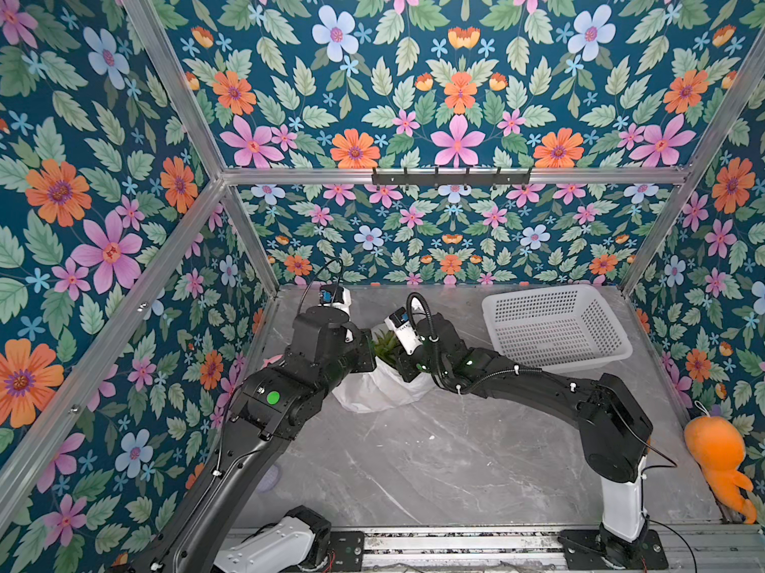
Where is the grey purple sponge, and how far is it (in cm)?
(270, 479), 81.6 cm
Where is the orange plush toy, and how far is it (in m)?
(716, 445), 0.822 m
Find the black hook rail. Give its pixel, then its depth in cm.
(499, 178), 93.1 cm
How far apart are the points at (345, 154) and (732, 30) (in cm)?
84.2
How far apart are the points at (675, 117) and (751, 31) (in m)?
0.174
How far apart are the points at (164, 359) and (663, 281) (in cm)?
129.6
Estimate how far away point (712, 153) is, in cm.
89.5
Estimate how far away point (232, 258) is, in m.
1.046
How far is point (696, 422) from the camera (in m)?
0.854
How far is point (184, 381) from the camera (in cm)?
85.6
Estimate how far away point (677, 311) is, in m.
1.034
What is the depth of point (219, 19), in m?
0.713
